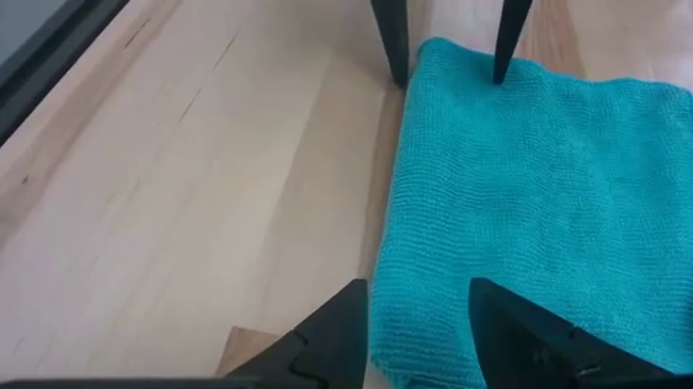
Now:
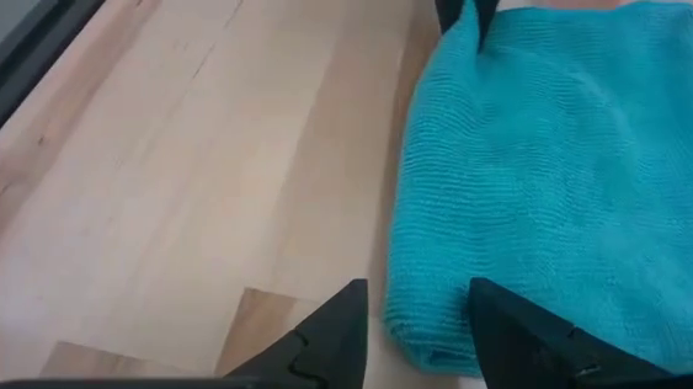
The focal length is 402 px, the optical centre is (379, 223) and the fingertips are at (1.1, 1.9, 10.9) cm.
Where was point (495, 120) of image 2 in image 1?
[479, 168]
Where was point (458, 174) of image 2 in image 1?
[443, 216]
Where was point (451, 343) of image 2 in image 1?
[429, 372]
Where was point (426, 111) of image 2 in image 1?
[415, 154]
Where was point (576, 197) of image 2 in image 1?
[550, 245]
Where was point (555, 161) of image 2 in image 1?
[533, 211]
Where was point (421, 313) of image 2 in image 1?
[401, 343]
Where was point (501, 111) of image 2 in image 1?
[484, 160]
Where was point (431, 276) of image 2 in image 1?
[412, 308]
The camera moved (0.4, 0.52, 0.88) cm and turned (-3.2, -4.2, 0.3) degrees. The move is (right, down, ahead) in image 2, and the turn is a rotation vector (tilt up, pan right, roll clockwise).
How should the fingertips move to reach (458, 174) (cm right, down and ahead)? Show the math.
Match in image 1: (443, 216)
Lens distortion: small
Corrected for the turn = (443, 216) rotated by (3.2, 4.2, -0.3) degrees = (474, 193)
Disparity in y = 193 - 174 = 19 px
Pixels from centre = 193 - 223 = -30 px
Depth = (focal length * move down - pixels from centre * move ahead) / disparity = (402 * 0.52 - (-30) * 0.88) / 19 = (209.04 - (-26.4)) / 19 = 235.44 / 19 = 12.4 cm
Right of the camera = (x - centre x) * depth / focal length = (458 - 379) * 12.4 / 402 = 2.4 cm
Down from the camera = (y - centre y) * depth / focal length = (174 - 223) * 12.4 / 402 = -1.5 cm
From the fingertips = (right, down, depth) - fingertips = (2.4, -1.5, 12.4) - (1.1, 1.9, 10.9) = (1.3, -3.4, 1.5) cm
Would the fingertips close on that exact spot? no
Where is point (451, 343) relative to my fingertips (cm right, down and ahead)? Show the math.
Match in image 1: (429, 372)
Lens distortion: small
Corrected for the turn = (429, 372) rotated by (3.2, 4.2, -0.3) degrees = (459, 348)
Disparity in x = 459 - 451 = 8 px, too small to triangulate
Estimated depth: about 10.9 cm
Right of the camera = (x - centre x) * depth / focal length = (451 - 379) * 10.9 / 402 = 2.0 cm
Down from the camera = (y - centre y) * depth / focal length = (343 - 223) * 10.9 / 402 = 3.3 cm
From the fingertips = (right, down, depth) - fingertips = (2.0, 3.3, 10.9) - (1.1, 1.9, 10.9) = (0.9, 1.4, 0.0) cm
Would the fingertips close on that exact spot? maybe
